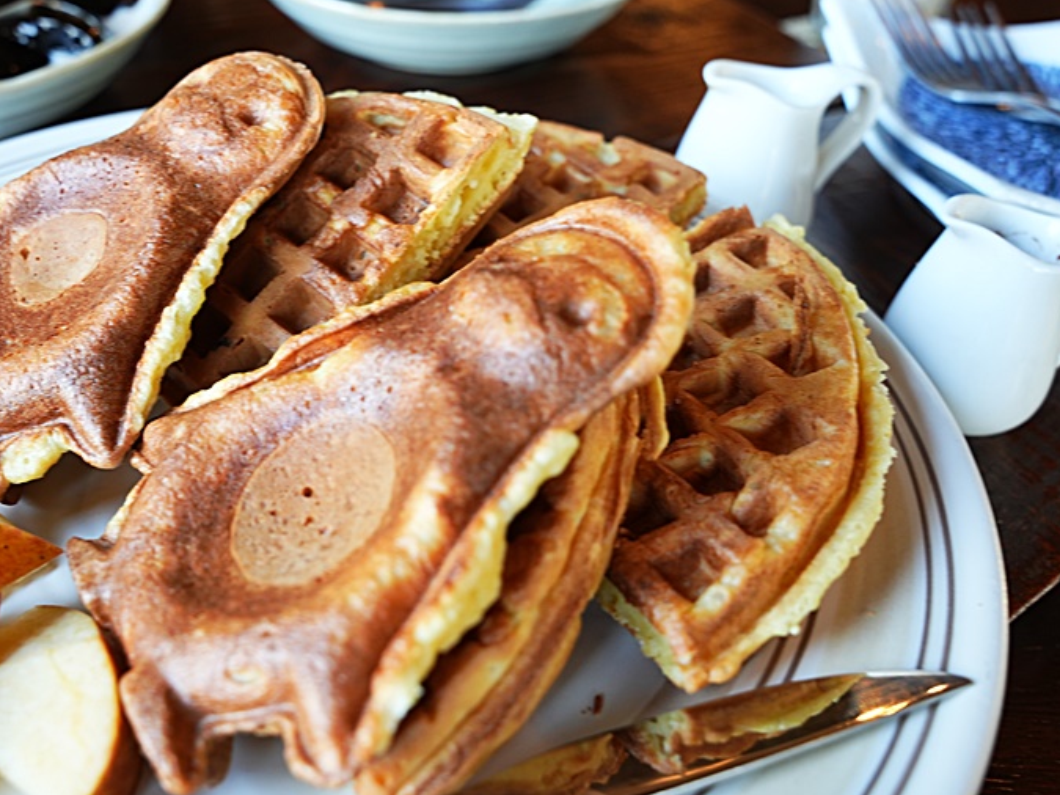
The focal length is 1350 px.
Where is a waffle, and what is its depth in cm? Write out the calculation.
Location: (368, 495)
Edge pixels: (131, 717), (661, 220)
Apparent size = √((661 - 131)² + (717 - 220)²) = 727 px
True size ≈ 11.2 cm
Distance = focal length × true size / apparent size = 1350 × 11.2 / 727 = 20.8 cm
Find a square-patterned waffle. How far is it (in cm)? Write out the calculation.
Location: (754, 457)
Edge pixels: (699, 687), (798, 233)
Apparent size = √((798 - 699)² + (687 - 233)²) = 465 px
True size ≈ 8.4 cm
Distance = focal length × true size / apparent size = 1350 × 8.4 / 465 = 24.4 cm
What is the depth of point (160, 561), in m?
0.216
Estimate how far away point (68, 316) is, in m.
0.249
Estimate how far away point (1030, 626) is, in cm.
25.8
